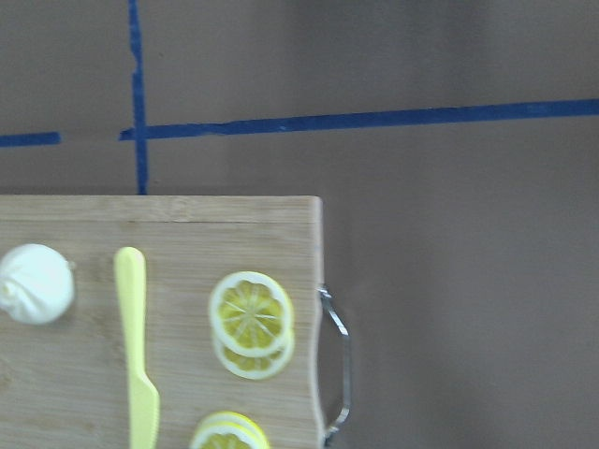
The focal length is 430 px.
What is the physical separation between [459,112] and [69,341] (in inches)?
13.03

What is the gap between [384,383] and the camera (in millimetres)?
304

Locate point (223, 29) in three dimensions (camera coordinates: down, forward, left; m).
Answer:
(-0.141, 0.314, 0.056)

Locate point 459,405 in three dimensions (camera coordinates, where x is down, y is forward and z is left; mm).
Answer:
(125, 295, -108)

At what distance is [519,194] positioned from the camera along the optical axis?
0.918ft

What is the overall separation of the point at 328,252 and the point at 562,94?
0.18 meters

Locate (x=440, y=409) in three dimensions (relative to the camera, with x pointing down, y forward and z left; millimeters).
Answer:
(128, 298, -96)

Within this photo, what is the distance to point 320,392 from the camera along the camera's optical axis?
0.31 m

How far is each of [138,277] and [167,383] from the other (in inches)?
3.19

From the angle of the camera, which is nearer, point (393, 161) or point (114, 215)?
point (393, 161)

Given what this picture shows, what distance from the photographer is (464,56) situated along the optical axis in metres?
0.28

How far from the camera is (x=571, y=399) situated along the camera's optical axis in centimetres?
28.1

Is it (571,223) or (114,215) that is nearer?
(571,223)

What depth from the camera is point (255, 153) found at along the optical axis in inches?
12.36

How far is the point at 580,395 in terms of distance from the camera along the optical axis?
28.0 cm

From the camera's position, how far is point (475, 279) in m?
0.29

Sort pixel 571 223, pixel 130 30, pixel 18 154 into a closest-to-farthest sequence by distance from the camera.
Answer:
pixel 571 223
pixel 130 30
pixel 18 154

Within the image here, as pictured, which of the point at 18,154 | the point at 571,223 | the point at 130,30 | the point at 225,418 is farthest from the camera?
the point at 18,154

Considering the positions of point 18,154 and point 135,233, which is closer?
point 135,233

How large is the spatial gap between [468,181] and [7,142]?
36.3 cm

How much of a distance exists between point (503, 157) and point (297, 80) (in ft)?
0.48

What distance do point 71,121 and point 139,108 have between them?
0.06 m

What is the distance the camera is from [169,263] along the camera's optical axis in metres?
0.31
